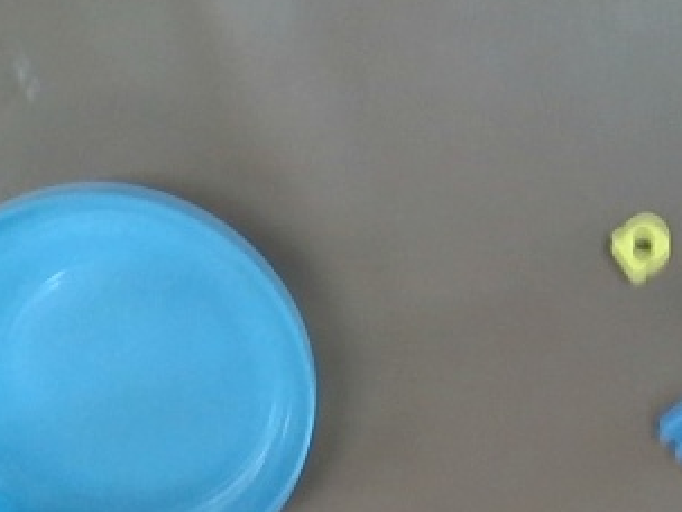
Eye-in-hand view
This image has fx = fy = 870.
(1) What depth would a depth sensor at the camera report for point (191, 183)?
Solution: Approx. 16.4 in.
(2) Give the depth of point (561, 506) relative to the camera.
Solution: Approx. 17.5 in.
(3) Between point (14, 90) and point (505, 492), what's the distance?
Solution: Approx. 12.2 in.
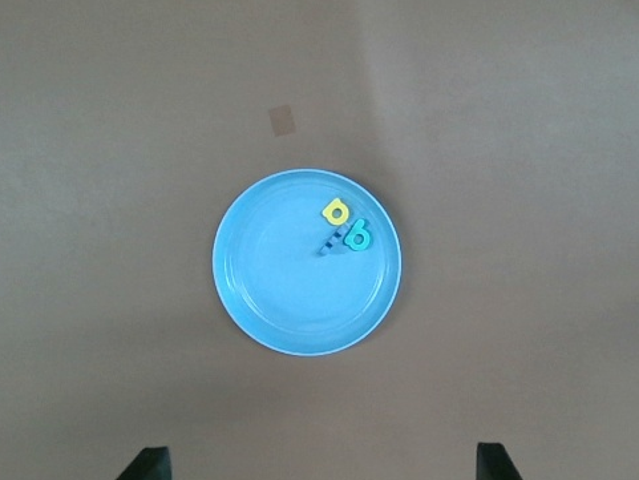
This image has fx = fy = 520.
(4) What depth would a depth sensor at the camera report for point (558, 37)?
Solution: Approx. 20.8 in.
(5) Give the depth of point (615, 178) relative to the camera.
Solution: Approx. 21.0 in.
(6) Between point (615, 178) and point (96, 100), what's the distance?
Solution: Approx. 22.2 in.
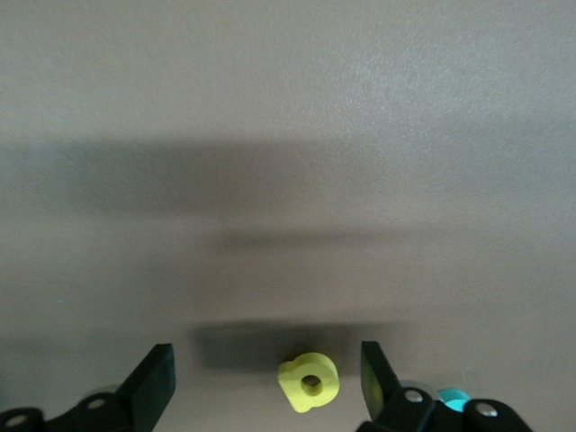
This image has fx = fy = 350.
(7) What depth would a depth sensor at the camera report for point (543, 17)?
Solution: Approx. 5.1 in.
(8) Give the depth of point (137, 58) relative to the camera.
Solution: Approx. 5.1 in.
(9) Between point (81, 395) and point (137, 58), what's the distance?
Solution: Approx. 6.1 in.
